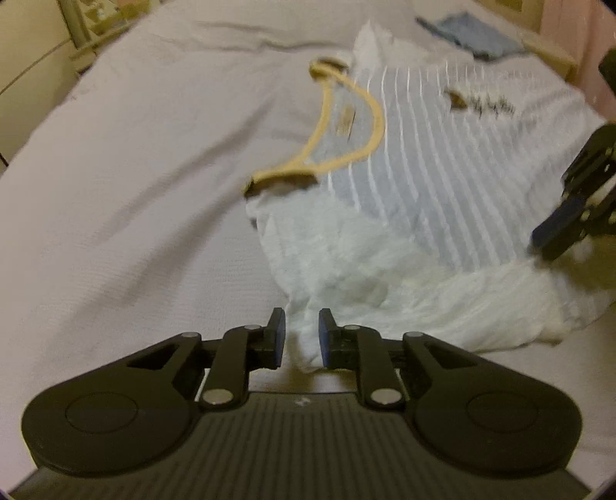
> Identify whichever of point (442, 276) and point (382, 408) lies farther from the camera.
a) point (442, 276)
b) point (382, 408)
a)
> Compute the depth of point (350, 102) in camera coordinates.
a) 32 cm
b) 19 cm
c) 11 cm
a)
> What distance is point (384, 283) from the camera at?
a) 19 cm
b) 41 cm
c) 4 cm
d) 9 cm
a)
> Tell me the distance from the camera to point (311, 360).
a) 8 cm
b) 17 cm
c) 4 cm
b)
